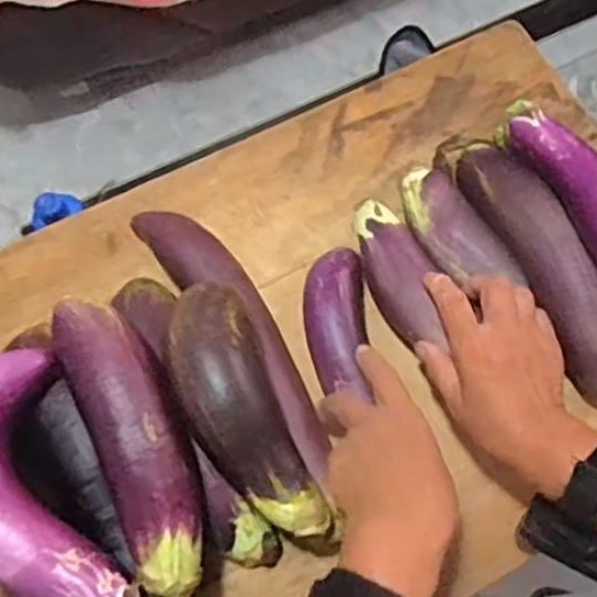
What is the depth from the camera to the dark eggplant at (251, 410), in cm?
48.9
